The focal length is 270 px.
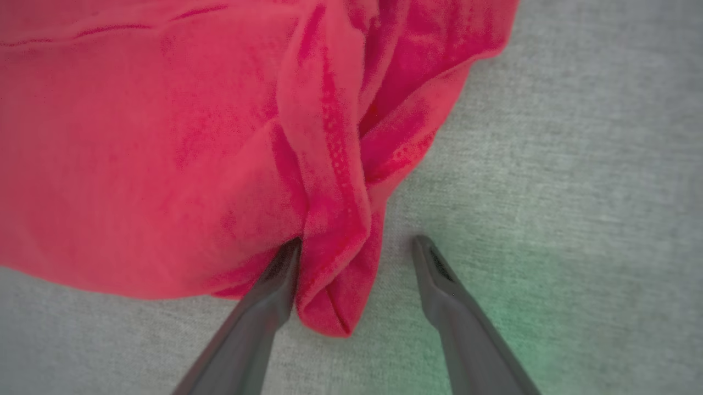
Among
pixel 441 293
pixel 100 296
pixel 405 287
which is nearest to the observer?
pixel 441 293

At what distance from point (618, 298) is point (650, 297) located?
1.0 centimetres

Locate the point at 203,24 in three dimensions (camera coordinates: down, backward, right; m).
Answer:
(-0.060, -0.093, -0.052)

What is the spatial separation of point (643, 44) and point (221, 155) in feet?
0.48

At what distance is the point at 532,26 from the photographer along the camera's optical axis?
86 millimetres

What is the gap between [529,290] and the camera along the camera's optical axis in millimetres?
89

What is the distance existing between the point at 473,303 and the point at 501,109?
2.41 inches

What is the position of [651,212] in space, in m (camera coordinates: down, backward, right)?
(0.005, -0.081, 0.095)

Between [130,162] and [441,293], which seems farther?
[130,162]

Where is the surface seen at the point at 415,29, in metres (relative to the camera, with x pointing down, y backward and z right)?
(-0.051, -0.082, 0.020)

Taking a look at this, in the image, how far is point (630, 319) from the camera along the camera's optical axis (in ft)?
0.27

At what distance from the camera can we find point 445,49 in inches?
3.20

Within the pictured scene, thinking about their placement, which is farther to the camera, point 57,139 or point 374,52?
point 57,139

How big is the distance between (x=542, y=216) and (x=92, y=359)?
0.698 ft

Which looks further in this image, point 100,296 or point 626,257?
point 100,296

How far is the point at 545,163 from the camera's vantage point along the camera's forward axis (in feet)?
0.28

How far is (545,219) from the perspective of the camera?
0.284 ft

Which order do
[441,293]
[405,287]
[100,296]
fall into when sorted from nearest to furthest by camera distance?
1. [441,293]
2. [405,287]
3. [100,296]

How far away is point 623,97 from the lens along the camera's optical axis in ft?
0.27

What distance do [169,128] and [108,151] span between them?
0.03 meters

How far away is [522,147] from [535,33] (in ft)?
0.12

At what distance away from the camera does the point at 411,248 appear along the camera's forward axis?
9.4 cm

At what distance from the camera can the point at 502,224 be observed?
0.291 ft
